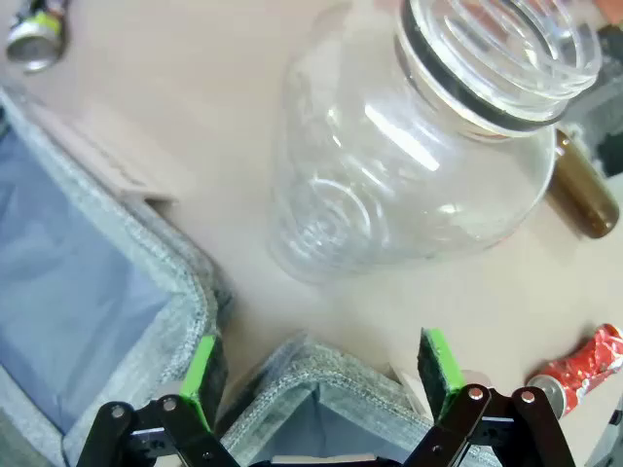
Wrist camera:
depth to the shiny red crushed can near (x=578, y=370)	24.8 cm
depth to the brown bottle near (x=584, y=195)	28.6 cm
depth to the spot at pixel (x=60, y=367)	21.2 cm
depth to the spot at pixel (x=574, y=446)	27.0 cm
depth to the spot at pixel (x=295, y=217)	26.6 cm
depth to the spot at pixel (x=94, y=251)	22.8 cm
